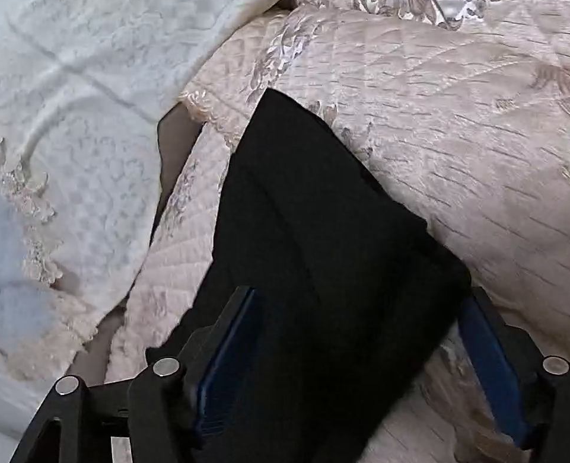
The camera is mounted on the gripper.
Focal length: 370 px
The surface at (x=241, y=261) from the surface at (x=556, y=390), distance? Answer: 6.7 inches.
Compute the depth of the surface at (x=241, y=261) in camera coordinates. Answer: 8.1 inches.
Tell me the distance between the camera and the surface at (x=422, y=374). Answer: 4.8 inches.
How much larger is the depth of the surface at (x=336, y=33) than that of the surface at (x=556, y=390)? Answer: 8.4 inches.
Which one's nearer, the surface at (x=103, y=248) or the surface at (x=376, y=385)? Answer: The surface at (x=376, y=385).
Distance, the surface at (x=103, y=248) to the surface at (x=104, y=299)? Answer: 5.9 inches.
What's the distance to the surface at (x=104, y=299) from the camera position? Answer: 29.3 inches.
